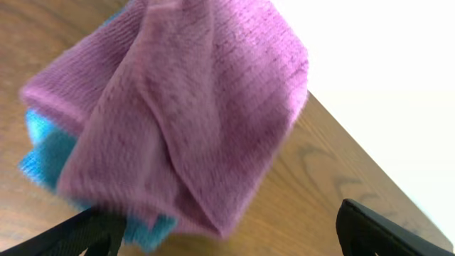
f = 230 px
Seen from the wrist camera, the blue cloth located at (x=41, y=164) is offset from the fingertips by 2.8 in to the left.
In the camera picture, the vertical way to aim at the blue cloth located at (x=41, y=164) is up.
